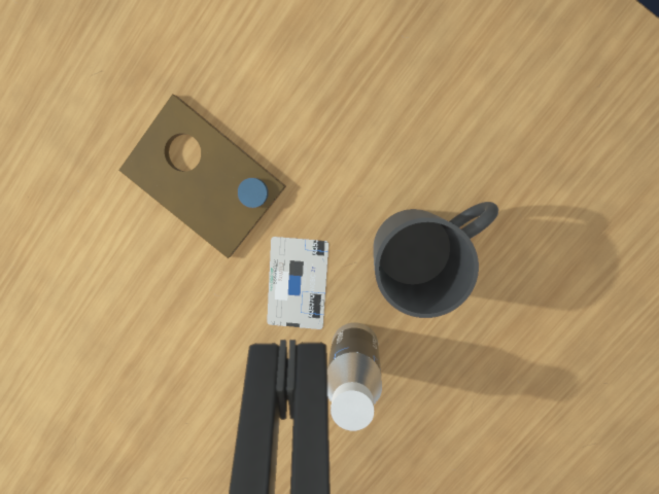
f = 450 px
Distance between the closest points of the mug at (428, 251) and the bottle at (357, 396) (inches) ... 1.9
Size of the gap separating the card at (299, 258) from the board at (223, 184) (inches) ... 0.8
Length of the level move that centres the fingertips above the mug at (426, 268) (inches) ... 2.8
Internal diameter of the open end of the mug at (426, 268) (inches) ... 2.7
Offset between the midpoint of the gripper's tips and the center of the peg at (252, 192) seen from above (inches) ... 3.3
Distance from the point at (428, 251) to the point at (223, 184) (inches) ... 7.7
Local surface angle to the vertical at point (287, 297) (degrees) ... 90
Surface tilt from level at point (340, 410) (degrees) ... 0
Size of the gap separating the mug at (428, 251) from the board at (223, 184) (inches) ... 3.6
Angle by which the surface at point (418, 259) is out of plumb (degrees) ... 90
